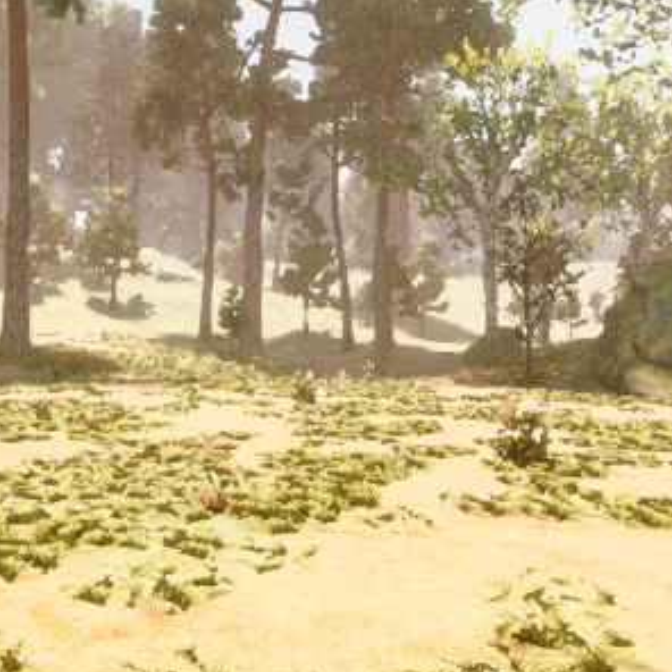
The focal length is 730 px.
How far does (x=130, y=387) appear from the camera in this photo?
731 inches

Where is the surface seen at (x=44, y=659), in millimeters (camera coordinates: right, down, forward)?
(-1400, 1550, 3267)

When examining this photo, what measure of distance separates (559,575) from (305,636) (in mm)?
2009

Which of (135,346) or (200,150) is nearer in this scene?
(135,346)

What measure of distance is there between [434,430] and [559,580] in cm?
694

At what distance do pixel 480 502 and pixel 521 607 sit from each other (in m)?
2.35

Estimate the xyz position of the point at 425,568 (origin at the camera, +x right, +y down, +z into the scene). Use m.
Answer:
(0.57, 1.58, 5.01)

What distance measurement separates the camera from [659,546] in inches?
236

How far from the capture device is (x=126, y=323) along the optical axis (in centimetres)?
4546

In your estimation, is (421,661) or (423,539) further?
(423,539)

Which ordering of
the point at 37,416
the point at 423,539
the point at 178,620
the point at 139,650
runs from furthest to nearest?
the point at 37,416, the point at 423,539, the point at 178,620, the point at 139,650

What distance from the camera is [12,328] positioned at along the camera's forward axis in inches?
1075

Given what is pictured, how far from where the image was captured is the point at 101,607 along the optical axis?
12.9 feet

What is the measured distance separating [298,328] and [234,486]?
156 feet

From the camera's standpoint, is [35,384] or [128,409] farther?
[35,384]

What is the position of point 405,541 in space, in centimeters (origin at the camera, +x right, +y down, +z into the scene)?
(49, 158, 563)

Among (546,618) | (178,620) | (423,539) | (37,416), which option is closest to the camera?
(178,620)

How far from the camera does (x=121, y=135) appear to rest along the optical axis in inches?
2697

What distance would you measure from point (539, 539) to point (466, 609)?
1.81 meters

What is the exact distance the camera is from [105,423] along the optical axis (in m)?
10.9

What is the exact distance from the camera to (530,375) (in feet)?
93.9

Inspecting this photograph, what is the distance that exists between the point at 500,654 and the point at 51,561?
9.16 ft

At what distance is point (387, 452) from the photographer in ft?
29.7
